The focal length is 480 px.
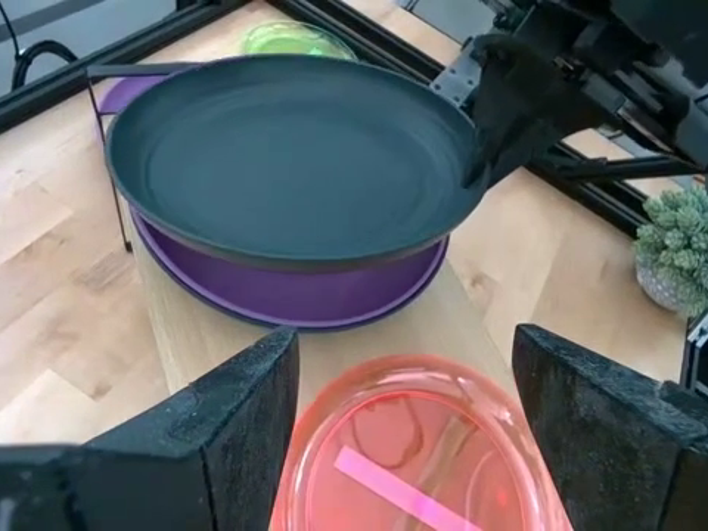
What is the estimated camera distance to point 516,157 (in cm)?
25.1

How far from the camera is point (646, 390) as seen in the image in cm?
7.2

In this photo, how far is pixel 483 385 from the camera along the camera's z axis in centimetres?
28.1

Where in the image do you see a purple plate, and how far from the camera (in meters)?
[289,288], 0.265 meters

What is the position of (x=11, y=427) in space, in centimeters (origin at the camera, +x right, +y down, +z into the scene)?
(-24.5, 11.6, 34.4)

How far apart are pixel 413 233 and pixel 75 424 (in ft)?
0.957

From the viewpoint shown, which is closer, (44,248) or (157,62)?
(44,248)

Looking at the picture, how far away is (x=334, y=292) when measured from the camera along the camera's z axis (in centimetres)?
27.2

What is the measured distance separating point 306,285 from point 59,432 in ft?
0.762

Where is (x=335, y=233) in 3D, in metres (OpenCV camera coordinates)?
(-0.010, -0.017, 0.254)

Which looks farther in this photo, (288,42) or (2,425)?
(288,42)

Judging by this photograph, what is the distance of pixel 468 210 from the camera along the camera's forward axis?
23.8 centimetres

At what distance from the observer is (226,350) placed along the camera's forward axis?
265mm

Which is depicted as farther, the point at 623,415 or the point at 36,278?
the point at 36,278

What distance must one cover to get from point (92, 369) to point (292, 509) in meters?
0.235

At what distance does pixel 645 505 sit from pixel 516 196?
604 millimetres

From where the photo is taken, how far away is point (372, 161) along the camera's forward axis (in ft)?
0.968

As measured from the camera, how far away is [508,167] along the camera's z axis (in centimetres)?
25.5
